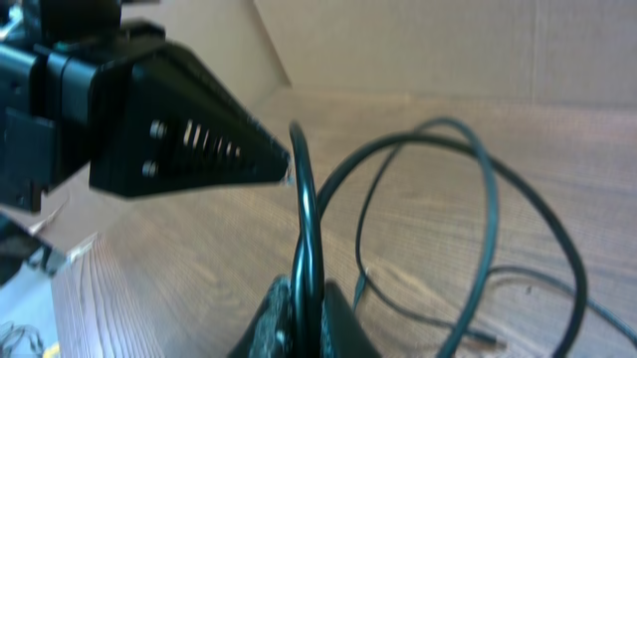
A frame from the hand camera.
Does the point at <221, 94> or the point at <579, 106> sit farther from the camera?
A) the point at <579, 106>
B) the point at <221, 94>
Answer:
A)
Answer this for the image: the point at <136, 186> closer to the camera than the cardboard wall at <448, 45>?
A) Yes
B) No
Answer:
A)
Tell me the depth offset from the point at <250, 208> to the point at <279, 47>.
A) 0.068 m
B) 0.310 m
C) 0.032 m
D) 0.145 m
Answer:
B)
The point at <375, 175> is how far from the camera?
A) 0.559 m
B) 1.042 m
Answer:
A)
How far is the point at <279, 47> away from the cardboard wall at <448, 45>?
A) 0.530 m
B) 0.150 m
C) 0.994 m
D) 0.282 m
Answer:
A)
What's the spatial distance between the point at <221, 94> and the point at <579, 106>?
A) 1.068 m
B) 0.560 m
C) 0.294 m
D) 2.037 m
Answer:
B)
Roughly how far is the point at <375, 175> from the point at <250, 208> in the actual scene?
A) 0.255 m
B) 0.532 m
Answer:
A)
